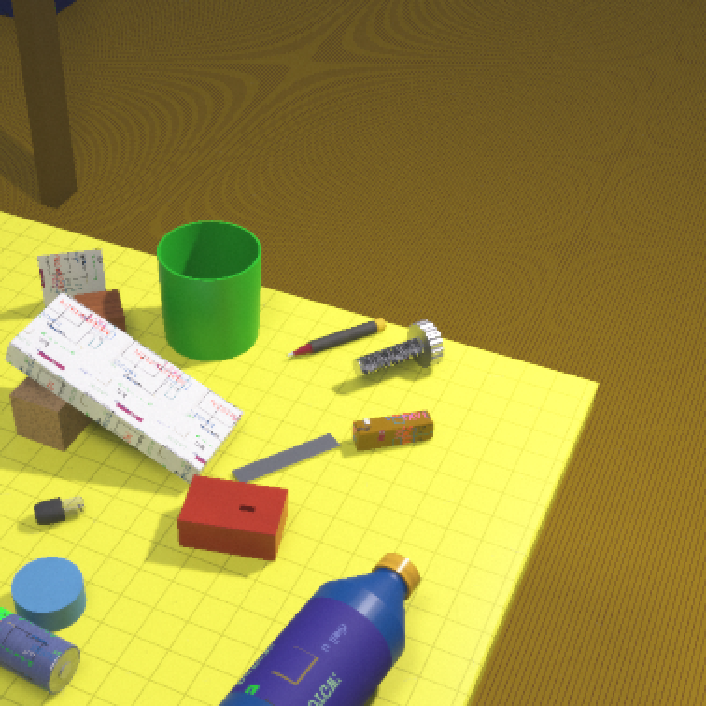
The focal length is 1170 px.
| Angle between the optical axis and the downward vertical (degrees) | 51° |
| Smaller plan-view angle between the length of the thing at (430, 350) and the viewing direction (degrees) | 57° |
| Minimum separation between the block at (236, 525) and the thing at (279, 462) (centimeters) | 2.0 centimetres |
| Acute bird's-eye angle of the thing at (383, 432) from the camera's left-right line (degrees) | 17° |
